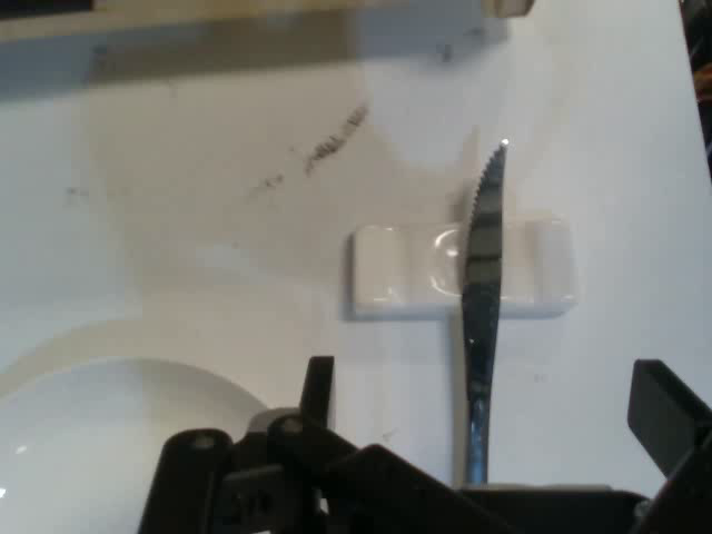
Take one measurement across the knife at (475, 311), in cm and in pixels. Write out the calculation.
True span ≈ 1.6 cm
Opposite edges: (461, 311), (499, 313)
Span in pixels = √((499 - 461)² + (313 - 311)²) = 38 px
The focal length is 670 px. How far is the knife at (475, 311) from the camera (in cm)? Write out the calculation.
Depth = focal length · true span / span in pixels = 670 · 1.6 / 38 = 28.2 cm
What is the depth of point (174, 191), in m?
0.314
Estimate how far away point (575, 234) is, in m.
0.311
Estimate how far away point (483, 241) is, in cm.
29.1
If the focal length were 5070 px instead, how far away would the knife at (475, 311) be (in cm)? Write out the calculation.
Depth = focal length · true span / span in pixels = 5070 · 1.6 / 38 = 213.5 cm
